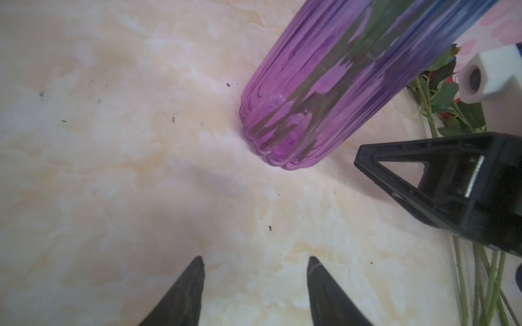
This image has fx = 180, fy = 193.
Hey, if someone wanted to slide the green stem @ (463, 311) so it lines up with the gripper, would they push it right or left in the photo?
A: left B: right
A
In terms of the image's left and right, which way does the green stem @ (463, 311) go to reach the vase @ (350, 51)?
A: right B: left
B
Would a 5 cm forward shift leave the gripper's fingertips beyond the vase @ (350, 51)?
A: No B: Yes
A
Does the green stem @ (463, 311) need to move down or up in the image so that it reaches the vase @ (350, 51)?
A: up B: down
A
